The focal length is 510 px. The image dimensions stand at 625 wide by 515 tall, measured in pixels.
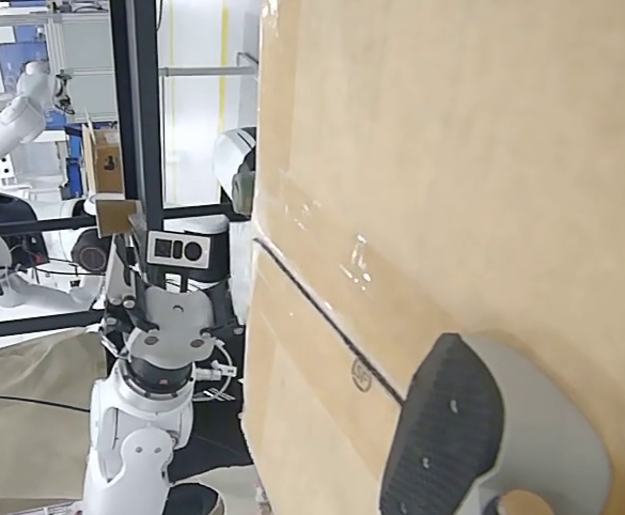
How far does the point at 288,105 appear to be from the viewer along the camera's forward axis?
185mm

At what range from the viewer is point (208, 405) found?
865 mm

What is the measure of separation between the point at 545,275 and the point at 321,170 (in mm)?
79

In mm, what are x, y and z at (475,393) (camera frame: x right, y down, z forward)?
(27, 23, 88)

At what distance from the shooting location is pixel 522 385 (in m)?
0.086

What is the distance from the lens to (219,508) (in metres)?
1.120

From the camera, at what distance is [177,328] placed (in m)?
0.396

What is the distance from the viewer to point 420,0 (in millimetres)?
114

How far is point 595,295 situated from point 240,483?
119.7 centimetres

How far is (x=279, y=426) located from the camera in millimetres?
226

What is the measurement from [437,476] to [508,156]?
0.059 meters

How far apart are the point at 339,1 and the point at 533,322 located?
0.095 meters

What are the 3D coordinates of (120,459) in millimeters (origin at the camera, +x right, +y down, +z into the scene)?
(-188, 204, 476)

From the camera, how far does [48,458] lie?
76.3 centimetres

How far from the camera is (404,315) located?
0.440 feet

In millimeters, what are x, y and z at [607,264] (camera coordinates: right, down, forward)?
(46, 2, 87)

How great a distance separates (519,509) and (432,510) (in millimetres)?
18
